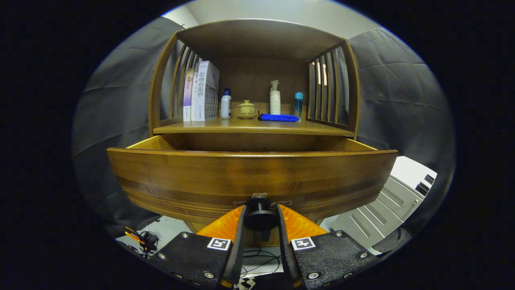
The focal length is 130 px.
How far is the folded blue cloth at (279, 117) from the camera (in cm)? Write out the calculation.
True size ≈ 14.4 cm
Edges: (258, 116), (299, 119)
Apparent size = sqrt((299 - 258)^2 + (119 - 116)^2) = 41 px
Distance from the camera = focal length * true size / apparent size = 130 * 14.4 / 41 = 45.7 cm
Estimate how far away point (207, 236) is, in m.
0.074
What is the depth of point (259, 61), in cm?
49.2
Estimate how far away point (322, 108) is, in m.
0.451
